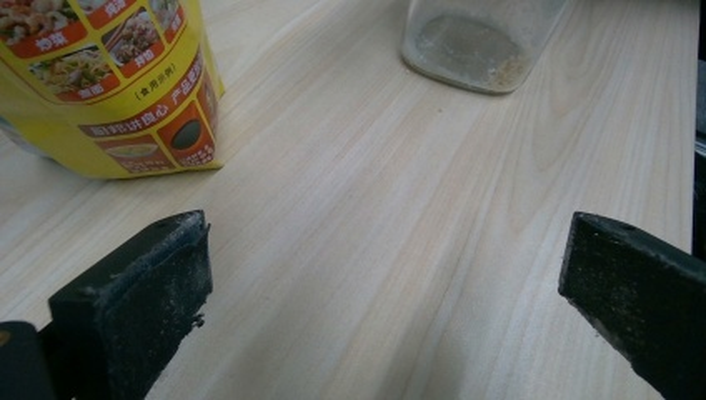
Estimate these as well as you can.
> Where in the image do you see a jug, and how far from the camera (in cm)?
(475, 42), 18.8cm
